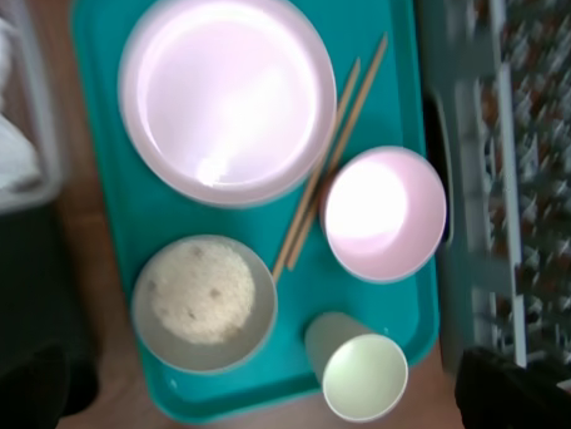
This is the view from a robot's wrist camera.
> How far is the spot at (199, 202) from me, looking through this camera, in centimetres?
Looks like 37.2 centimetres.
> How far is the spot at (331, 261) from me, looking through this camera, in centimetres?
Looks like 41.2 centimetres.
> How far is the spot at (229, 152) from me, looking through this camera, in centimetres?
Looks like 37.0 centimetres.
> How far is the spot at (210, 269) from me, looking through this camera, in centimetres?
Looks like 37.9 centimetres.
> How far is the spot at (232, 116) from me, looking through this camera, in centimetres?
Looks like 36.8 centimetres.
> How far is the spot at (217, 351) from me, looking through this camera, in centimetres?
Looks like 36.3 centimetres.
